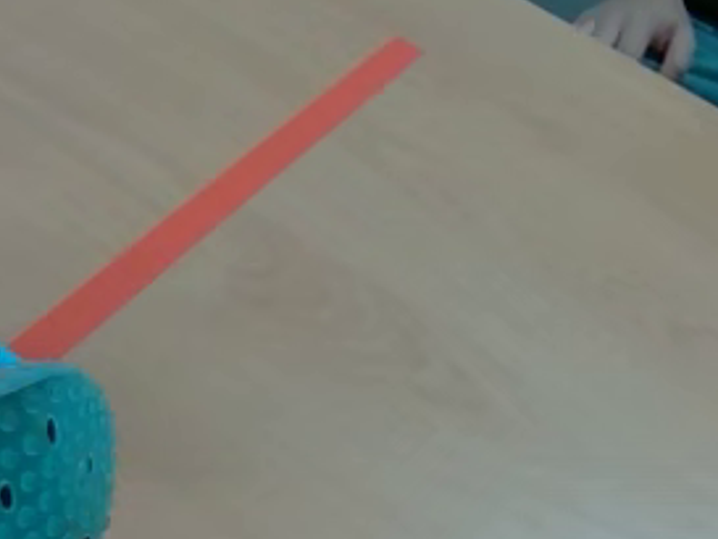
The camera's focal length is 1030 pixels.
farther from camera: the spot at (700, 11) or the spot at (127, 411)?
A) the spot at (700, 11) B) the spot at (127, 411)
A) the spot at (700, 11)
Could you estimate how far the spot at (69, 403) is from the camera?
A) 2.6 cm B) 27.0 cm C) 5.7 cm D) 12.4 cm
D) 12.4 cm
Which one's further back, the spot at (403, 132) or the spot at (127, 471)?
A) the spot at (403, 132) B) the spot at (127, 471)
A) the spot at (403, 132)
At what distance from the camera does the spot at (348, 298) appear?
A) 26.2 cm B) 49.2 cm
B) 49.2 cm
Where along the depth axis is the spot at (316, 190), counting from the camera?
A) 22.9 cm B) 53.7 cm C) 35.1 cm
B) 53.7 cm
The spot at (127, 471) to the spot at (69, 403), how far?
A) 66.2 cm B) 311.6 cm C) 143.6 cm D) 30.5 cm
D) 30.5 cm
